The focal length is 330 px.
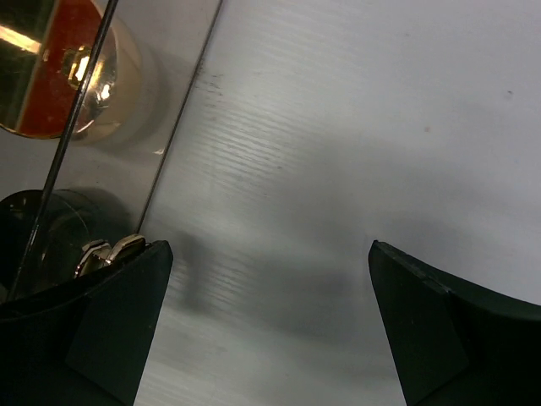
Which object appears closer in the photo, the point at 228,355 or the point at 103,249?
the point at 103,249

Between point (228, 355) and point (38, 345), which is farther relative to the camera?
point (228, 355)

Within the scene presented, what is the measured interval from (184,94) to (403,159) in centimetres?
10.8

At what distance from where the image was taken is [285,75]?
0.509 ft

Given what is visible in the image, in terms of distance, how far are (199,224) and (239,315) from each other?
0.049 meters

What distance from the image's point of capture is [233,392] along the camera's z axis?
16.9 cm

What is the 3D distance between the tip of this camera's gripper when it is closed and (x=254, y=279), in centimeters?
2.3

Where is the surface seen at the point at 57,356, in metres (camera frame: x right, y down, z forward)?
(-0.046, 0.034, 0.072)

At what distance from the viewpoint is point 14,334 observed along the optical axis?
0.060 meters

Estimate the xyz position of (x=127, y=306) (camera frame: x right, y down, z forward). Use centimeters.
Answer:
(-4.5, 3.4, 10.6)

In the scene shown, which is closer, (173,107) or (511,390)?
(511,390)

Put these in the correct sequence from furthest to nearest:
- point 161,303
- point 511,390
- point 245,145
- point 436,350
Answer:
point 245,145
point 161,303
point 436,350
point 511,390

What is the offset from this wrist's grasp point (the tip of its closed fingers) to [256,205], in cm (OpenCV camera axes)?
(-0.5, -1.9, 1.2)

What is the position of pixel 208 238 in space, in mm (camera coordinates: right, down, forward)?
(-29, 18, 163)

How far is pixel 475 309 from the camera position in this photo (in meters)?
0.072

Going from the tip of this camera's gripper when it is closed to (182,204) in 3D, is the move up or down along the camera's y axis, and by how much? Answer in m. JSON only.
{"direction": "up", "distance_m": 0.020}

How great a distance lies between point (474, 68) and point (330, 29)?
0.221ft

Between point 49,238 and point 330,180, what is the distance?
0.127 m

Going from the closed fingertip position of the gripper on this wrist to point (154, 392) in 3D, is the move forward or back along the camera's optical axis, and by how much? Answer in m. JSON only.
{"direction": "forward", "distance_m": 0.023}

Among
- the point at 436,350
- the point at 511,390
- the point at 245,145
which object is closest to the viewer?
the point at 511,390

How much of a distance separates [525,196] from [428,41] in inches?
3.28

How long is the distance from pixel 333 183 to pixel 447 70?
0.237 ft

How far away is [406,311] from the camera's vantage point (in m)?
0.107

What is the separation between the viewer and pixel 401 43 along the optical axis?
0.150 meters

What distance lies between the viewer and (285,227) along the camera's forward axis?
160mm

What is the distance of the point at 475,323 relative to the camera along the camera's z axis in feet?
0.232

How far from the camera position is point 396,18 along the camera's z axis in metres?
0.150
